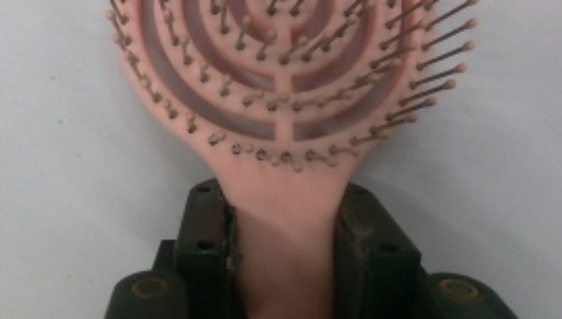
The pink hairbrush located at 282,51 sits 8 cm from the camera.
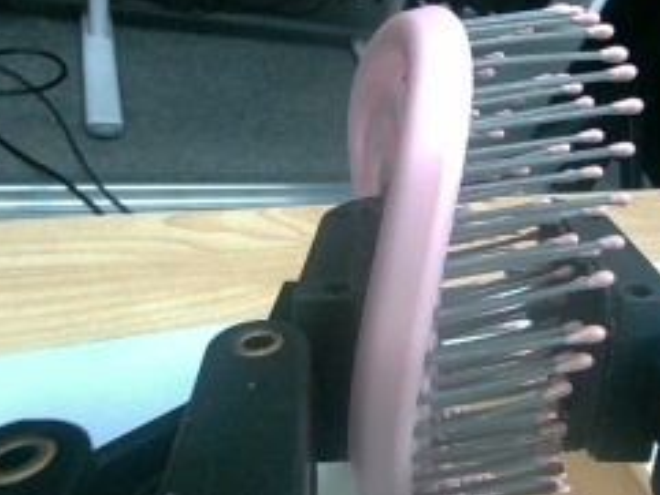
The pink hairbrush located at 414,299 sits 7 cm from the camera.
